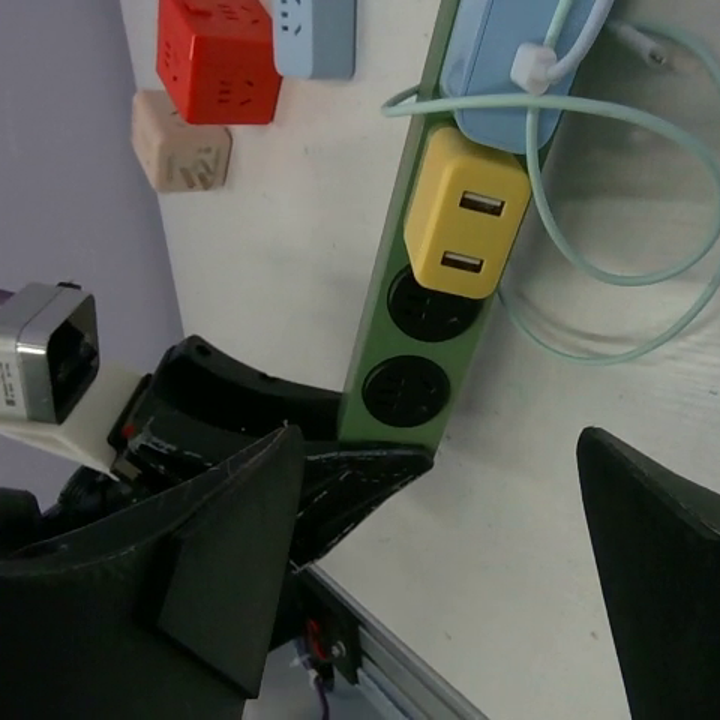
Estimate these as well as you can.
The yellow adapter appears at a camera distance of one hundred fifty-nine millimetres.
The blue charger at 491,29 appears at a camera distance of one hundred thirty-nine millimetres.
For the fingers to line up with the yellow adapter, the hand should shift eight millimetres to the right.
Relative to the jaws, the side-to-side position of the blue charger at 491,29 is twelve millimetres to the right.
